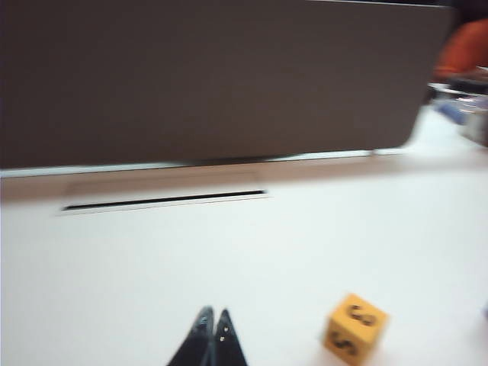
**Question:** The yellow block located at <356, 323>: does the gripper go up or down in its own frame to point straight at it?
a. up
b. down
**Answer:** b

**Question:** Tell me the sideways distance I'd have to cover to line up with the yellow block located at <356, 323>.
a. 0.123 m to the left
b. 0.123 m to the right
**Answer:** b

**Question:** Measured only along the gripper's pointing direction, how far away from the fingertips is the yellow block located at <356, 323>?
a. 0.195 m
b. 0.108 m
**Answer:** a

